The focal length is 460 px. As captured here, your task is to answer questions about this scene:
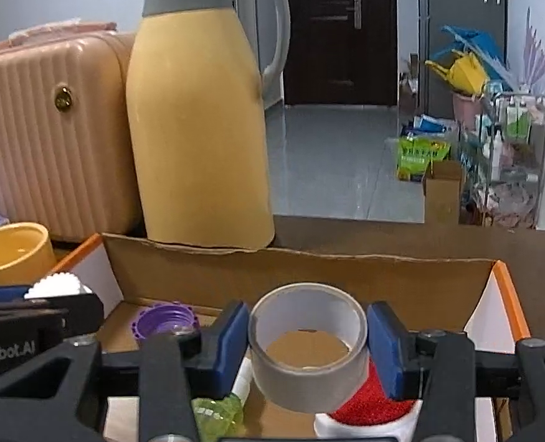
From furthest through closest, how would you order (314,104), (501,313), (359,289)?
(314,104)
(359,289)
(501,313)

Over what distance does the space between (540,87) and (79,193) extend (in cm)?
196.3

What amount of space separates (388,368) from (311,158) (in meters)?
3.198

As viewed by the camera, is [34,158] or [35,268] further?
[34,158]

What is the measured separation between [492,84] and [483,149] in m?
0.332

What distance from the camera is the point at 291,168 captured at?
123.56 inches

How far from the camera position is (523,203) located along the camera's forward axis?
1819 millimetres

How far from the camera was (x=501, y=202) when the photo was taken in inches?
73.37

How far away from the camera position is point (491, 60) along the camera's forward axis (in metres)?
1.934

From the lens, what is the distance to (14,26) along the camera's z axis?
109.26 inches

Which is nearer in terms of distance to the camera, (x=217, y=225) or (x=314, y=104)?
(x=217, y=225)

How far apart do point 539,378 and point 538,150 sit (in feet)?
6.478

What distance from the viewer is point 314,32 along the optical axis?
4.255 meters

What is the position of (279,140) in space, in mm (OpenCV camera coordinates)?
(57, -649, 3730)

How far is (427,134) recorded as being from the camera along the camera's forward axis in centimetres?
263.2

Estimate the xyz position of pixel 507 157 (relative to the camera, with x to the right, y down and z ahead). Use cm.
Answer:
(99.2, -26.5, 177.2)

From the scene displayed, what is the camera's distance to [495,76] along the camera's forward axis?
2.107 metres

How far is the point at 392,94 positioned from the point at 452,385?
451.9cm

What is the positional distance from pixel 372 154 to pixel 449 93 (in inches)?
31.90

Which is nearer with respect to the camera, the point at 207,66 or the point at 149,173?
the point at 207,66

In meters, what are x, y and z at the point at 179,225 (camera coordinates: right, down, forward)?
(-0.091, 0.005, 0.452)

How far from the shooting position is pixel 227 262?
357 millimetres

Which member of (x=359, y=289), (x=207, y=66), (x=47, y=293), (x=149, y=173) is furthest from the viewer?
(x=149, y=173)
